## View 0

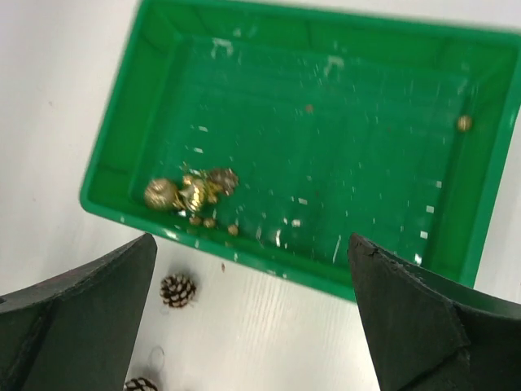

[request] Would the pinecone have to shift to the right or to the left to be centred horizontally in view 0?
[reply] Right.
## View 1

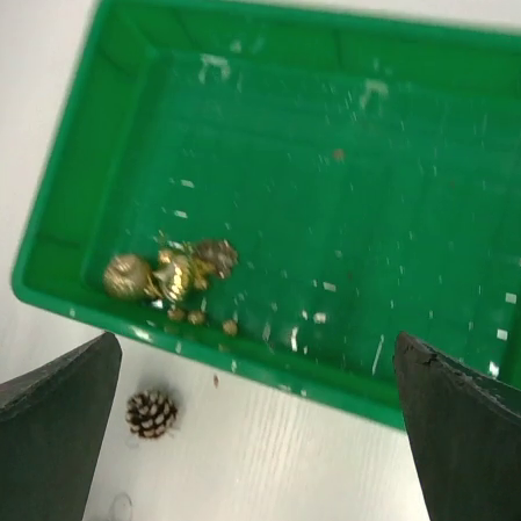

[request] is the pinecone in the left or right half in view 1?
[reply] Left.
